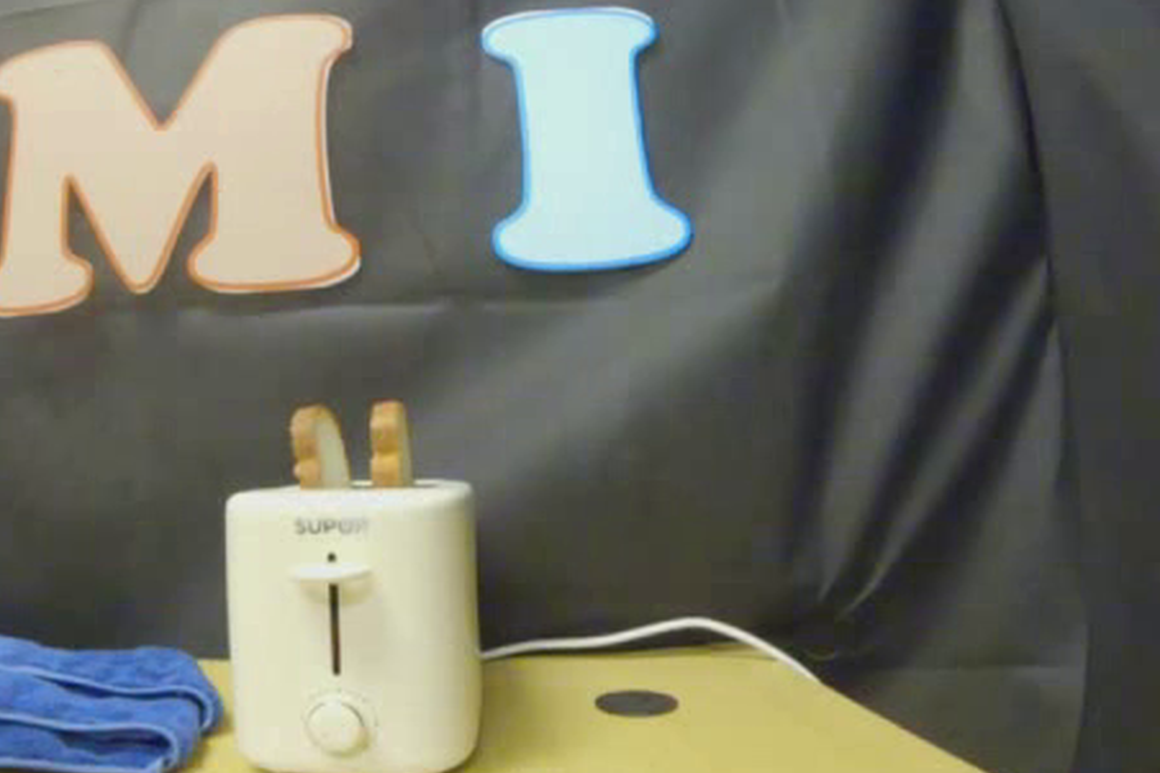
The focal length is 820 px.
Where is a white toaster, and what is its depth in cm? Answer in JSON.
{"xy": [355, 553], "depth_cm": 44.5}
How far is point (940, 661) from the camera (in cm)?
68.6
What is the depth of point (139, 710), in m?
0.49
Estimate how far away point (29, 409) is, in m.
0.73
